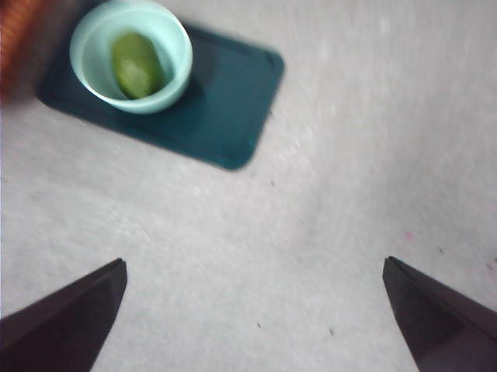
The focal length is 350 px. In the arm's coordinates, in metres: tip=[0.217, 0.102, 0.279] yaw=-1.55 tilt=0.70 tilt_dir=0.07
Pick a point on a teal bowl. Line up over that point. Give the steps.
Teal bowl: pixel (118, 17)
Going straight down, the gripper lands at: (263, 293)
Gap right in the image ~ -0.156 m
Gap up in the image ~ 0.282 m
Image right, in the arm's axes = (cos(yaw), sin(yaw)) = (cos(-1.55), sin(-1.55)) = (0.021, -1.000)
Image up, in the arm's axes = (-sin(yaw), cos(yaw)) = (1.000, 0.021)
Move = gap right * image right + gap up * image up = -0.156 * (0.021, -1.000) + 0.282 * (1.000, 0.021) = (0.279, 0.162) m
Goal = tip + move = (0.217, 0.102) + (0.279, 0.162) = (0.496, 0.264) m
Distance to move = sqrt(0.279**2 + 0.162**2) = 0.323 m
Lined up to begin with (within 0.02 m)? 0.323 >= 0.02, so no
